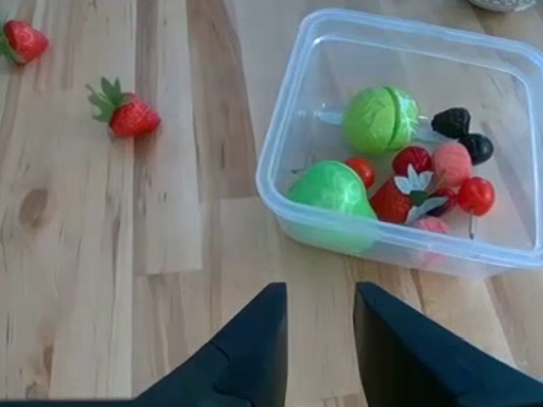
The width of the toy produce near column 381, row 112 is 5.0 cm.
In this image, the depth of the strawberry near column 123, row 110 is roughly 32.9 cm.
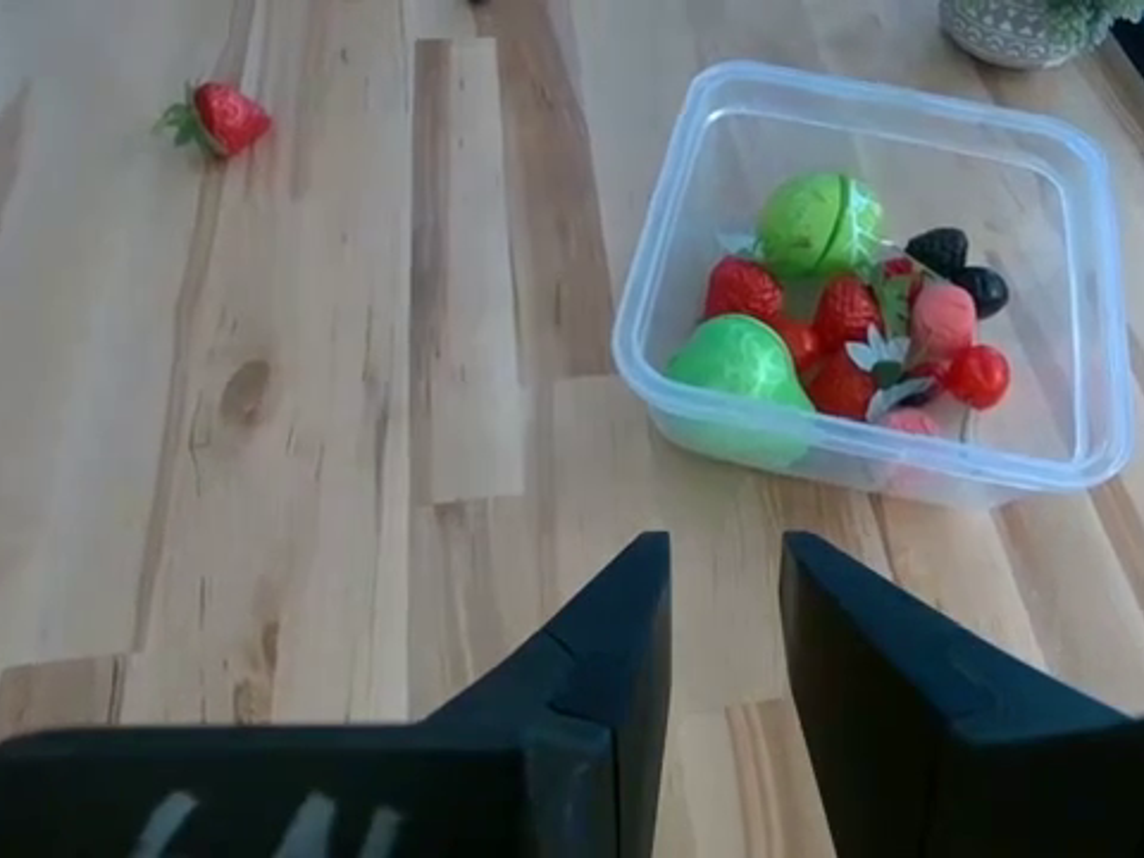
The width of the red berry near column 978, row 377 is 2.2 cm.
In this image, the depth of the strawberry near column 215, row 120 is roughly 34.9 cm.
